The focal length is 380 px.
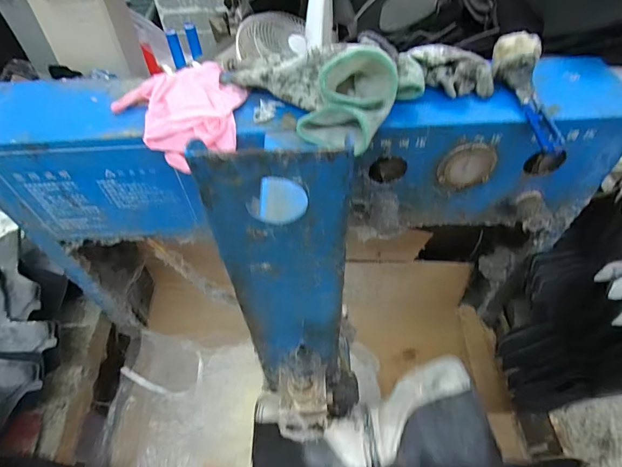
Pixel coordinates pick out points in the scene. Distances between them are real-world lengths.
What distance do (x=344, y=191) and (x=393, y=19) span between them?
0.43 m

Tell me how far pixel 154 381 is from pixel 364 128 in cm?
58.0

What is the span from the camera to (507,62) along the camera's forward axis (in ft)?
1.21

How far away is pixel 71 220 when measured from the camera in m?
0.44

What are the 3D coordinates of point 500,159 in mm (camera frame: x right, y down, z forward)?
(194, -76, 388)

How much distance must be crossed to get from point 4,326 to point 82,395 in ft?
0.48

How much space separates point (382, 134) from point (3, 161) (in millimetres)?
373

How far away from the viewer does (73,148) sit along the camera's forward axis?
370 mm

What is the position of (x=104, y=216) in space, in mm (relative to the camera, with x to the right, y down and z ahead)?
(-241, -20, 442)

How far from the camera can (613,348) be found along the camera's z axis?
1.461 feet

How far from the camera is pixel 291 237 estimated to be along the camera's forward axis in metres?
0.17

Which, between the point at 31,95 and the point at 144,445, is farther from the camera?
the point at 144,445

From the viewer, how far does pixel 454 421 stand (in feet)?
1.21

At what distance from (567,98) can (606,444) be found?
0.47 meters

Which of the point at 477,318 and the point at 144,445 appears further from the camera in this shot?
the point at 477,318

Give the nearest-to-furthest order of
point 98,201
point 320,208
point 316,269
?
1. point 320,208
2. point 316,269
3. point 98,201

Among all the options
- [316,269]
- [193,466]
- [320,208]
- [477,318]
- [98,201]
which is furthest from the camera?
[477,318]

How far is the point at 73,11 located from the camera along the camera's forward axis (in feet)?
2.62

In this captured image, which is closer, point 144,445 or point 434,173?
point 434,173

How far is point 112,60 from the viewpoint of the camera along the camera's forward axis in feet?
2.87

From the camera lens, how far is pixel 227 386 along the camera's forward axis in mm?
637

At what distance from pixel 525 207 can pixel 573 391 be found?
0.857 feet

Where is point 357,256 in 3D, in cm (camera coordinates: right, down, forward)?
(7.5, 3.7, 61.7)
